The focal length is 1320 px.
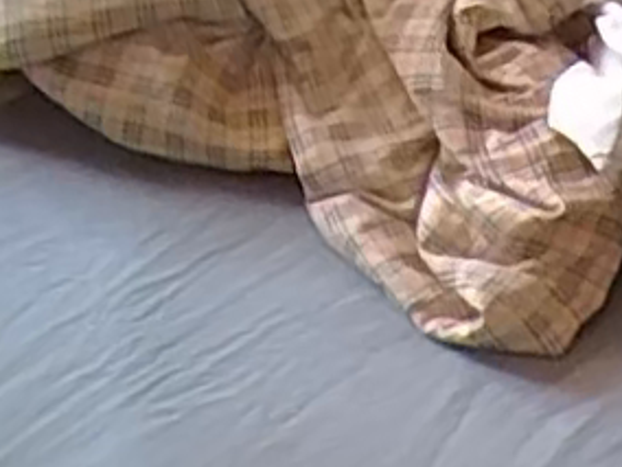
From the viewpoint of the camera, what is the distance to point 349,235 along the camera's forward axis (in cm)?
75.4

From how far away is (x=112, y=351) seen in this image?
0.693 meters

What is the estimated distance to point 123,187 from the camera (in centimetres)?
79.4

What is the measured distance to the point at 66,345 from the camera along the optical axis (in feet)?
2.286

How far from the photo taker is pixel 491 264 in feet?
2.360

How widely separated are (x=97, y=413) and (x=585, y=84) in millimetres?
317

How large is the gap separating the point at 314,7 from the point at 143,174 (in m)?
0.152

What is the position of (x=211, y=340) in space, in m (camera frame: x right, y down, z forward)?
(-0.053, 0.057, 0.704)

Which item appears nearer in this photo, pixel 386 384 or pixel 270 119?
pixel 386 384

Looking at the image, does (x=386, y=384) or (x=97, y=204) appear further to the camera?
(x=97, y=204)

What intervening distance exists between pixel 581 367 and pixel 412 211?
0.435 feet

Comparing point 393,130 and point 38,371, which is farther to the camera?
point 393,130

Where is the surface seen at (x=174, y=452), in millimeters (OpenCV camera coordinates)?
(-67, 107, 646)

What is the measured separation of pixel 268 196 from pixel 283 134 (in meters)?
0.039

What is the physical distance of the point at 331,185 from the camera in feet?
2.529

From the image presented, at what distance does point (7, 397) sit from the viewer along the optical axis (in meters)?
0.668

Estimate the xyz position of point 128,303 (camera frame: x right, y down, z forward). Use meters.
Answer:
(-0.099, 0.038, 0.719)

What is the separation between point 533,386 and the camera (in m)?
0.692

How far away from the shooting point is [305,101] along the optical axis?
2.644 feet

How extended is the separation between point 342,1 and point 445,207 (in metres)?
0.184

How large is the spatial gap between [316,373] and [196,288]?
9.1cm
